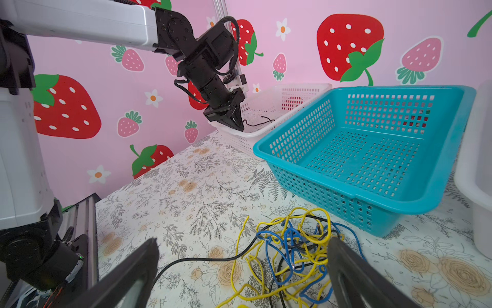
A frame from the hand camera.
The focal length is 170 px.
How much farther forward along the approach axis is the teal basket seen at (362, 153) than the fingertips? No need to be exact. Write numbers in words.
Two hundred eighty-eight millimetres.
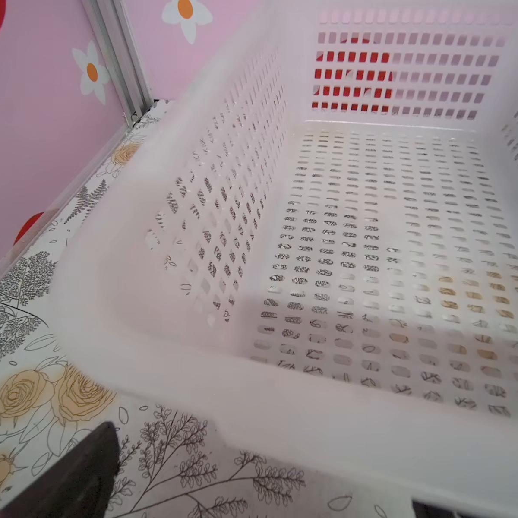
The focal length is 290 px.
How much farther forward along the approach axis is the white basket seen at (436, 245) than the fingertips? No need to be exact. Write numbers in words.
One hundred thirty-four millimetres.
